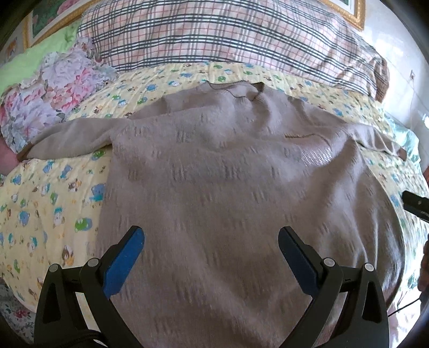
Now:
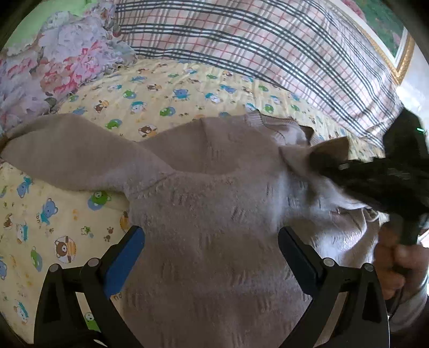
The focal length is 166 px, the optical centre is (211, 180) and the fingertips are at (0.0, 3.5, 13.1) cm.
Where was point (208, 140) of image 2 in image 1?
[167, 107]
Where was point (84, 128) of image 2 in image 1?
[88, 122]
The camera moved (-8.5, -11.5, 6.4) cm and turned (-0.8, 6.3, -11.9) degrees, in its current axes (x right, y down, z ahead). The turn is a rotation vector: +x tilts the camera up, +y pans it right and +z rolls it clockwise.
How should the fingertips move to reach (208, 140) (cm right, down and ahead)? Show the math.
In image 1: (167, 107)
Lens distortion: too large to triangulate
Depth ≈ 22.9 cm
Right of the camera = (x - centre x) × depth / focal length = (208 - 211) × 22.9 / 166 = -0.4 cm
Down from the camera = (y - centre y) × depth / focal length = (140 - 180) × 22.9 / 166 = -5.5 cm
Offset = (right, down, depth) - fingertips = (-0.4, -5.5, 22.9) - (0.0, 3.5, 13.1) = (-0.4, -9.0, 9.8) cm
Would the fingertips close on that exact spot? no
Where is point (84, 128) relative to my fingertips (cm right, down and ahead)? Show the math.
In image 1: (88, 122)
Lens distortion: too large to triangulate
Depth ≈ 18.3 cm
Right of the camera ≈ -18.7 cm
Down from the camera ≈ -7.6 cm
Offset = (right, down, depth) - fingertips = (-18.7, -7.6, 18.3) - (0.0, 3.5, 13.1) = (-18.7, -11.1, 5.2) cm
Would the fingertips close on that exact spot? no
